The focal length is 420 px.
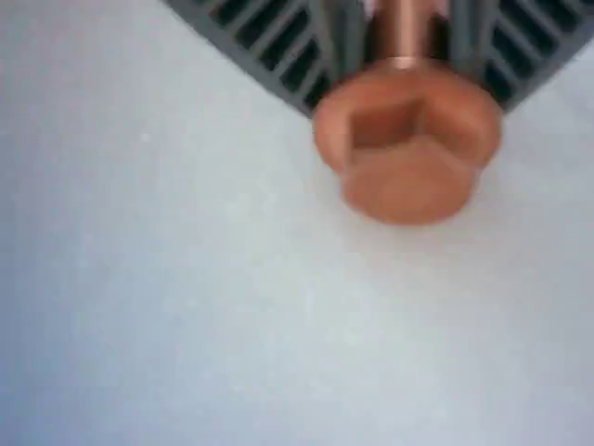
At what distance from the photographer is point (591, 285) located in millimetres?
150

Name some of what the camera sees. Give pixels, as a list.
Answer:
- plain white foam sheet (187, 308)
